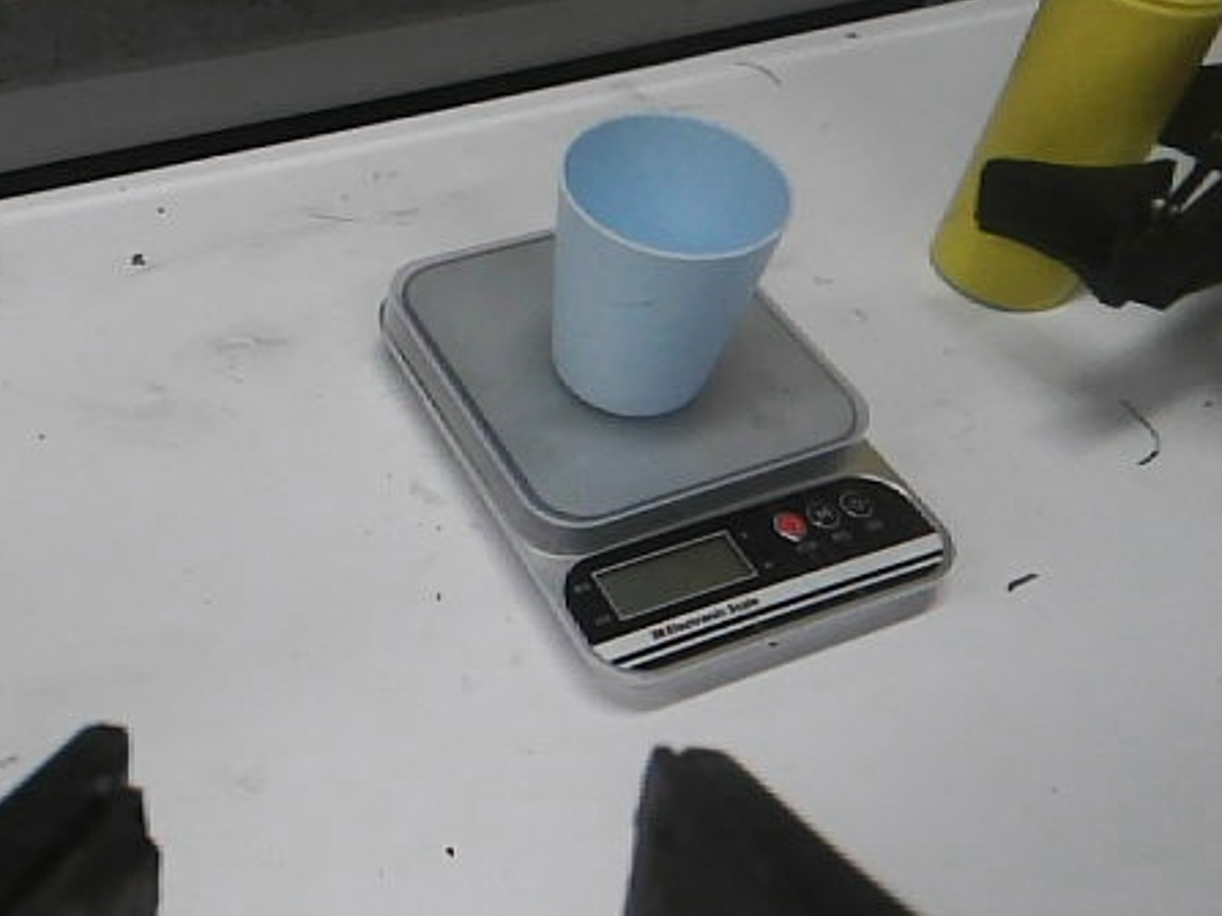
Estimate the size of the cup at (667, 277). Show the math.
Real span ≈ 10.1 cm
Edges: (656, 414), (681, 115)
Apparent span = √((681 - 656)² + (414 - 115)²) = 300 px
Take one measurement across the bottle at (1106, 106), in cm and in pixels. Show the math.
Real span ≈ 6.2 cm
Edges: (1014, 61), (1159, 133)
Apparent span = √((1159 - 1014)² + (133 - 61)²) = 162 px
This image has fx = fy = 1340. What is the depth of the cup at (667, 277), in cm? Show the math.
Distance from the camera = focal length · real span / apparent span = 1340 · 10.1 / 300 = 45.1 cm
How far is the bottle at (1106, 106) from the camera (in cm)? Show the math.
Distance from the camera = focal length · real span / apparent span = 1340 · 6.2 / 162 = 51.3 cm
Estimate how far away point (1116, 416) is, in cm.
55.5
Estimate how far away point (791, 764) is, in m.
0.433
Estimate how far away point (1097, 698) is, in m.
0.460
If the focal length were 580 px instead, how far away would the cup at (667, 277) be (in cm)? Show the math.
Distance from the camera = focal length · real span / apparent span = 580 · 10.1 / 300 = 19.5 cm
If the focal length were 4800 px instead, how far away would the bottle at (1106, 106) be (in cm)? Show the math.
Distance from the camera = focal length · real span / apparent span = 4800 · 6.2 / 162 = 183.7 cm
